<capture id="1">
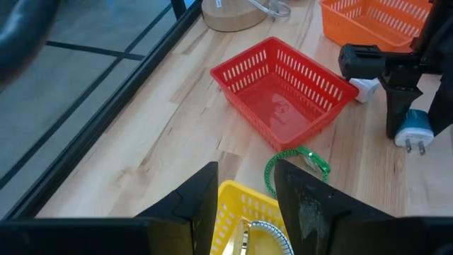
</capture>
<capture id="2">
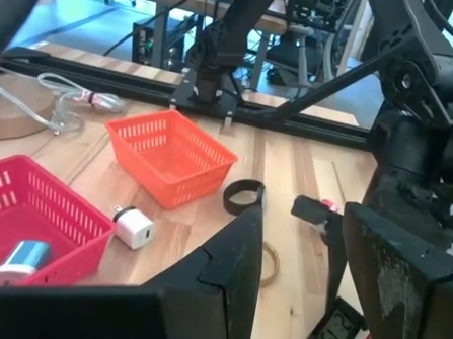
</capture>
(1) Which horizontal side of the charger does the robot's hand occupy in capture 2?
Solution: Right.
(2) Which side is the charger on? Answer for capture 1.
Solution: Right.
